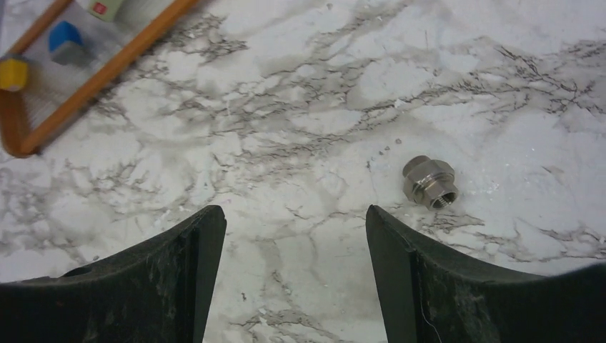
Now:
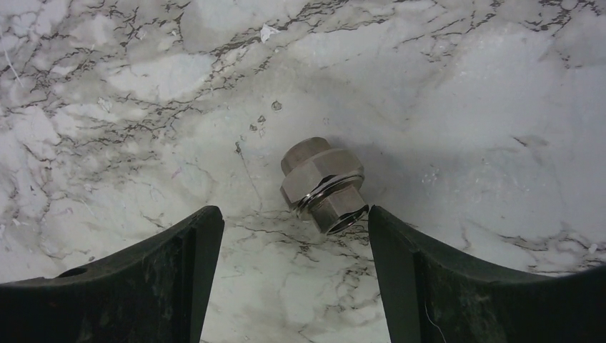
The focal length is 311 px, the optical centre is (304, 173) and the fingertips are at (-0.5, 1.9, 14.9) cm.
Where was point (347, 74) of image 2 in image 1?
[443, 127]
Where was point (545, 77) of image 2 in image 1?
[557, 136]
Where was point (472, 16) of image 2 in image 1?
[515, 104]
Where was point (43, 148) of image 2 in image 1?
[227, 158]
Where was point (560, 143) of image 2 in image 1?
[571, 172]
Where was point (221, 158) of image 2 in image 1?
[355, 170]
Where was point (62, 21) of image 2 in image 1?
[272, 88]
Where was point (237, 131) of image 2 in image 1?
[370, 154]
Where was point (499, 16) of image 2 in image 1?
[529, 104]
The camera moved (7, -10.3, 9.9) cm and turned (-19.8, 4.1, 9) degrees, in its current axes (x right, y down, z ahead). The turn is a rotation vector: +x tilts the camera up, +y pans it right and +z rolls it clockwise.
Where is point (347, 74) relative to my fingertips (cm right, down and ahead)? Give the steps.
Same point in image 1: (443, 127)
Lens distortion: small
Corrected for the turn = (443, 127) rotated by (19.8, -4.1, -9) degrees = (415, -13)
Shift in y = -13 − 74 = -87 px
Pixels from centre = -13 − 173 = -186 px
Depth = (focal length × move down − pixels from centre × move ahead) ÷ shift = (311 × (-10.3) − (-186) × 9.9) ÷ (-87) = (-3203.3 − (-1841.4)) ÷ (-87) = -1361.9 ÷ (-87) = 15.7 cm
Right of the camera = (x − centre x) × depth ÷ focal length = (347 − 304) × 15.7 ÷ 311 = 2.2 cm
Down from the camera = (y − centre y) × depth ÷ focal length = (74 − 173) × 15.7 ÷ 311 = -5.0 cm
Offset = (right, down, depth) − fingertips = (2.2, -5.0, 15.7) − (-0.5, 1.9, 14.9) = (2.7, -6.9, 0.8) cm
If I closed now, would that point be between the fingertips? no
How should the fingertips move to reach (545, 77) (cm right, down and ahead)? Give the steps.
Same point in image 1: (557, 136)
Lens distortion: small
Corrected for the turn = (557, 136) rotated by (19.8, -4.1, -9) degrees = (533, -19)
Shift in y = -19 − 77 = -96 px
Pixels from centre = -19 − 173 = -192 px
Depth = (focal length × move down − pixels from centre × move ahead) ÷ shift = (311 × (-10.3) − (-192) × 9.9) ÷ (-96) = (-3203.3 − (-1900.8)) ÷ (-96) = -1302.5 ÷ (-96) = 13.6 cm
Right of the camera = (x − centre x) × depth ÷ focal length = (545 − 304) × 13.6 ÷ 311 = 10.5 cm
Down from the camera = (y − centre y) × depth ÷ focal length = (77 − 173) × 13.6 ÷ 311 = -4.2 cm
Offset = (right, down, depth) − fingertips = (10.5, -4.2, 13.6) − (-0.5, 1.9, 14.9) = (11.0, -6.1, -1.3) cm
If I closed now, would that point be between the fingertips? no
